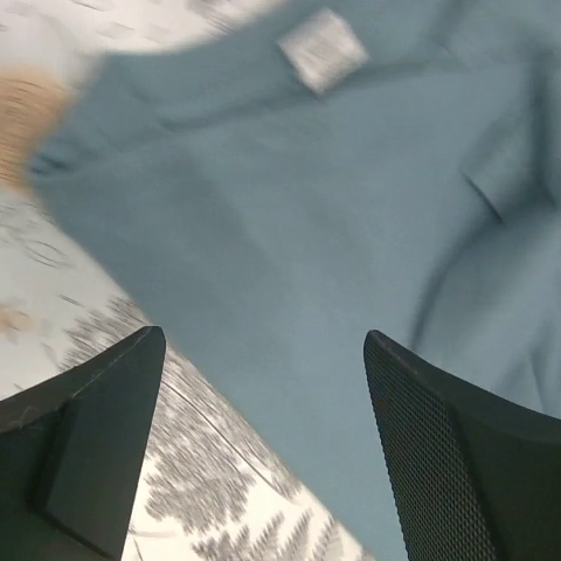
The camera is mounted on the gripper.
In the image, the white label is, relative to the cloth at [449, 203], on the left.
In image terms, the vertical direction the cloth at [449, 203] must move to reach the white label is up.
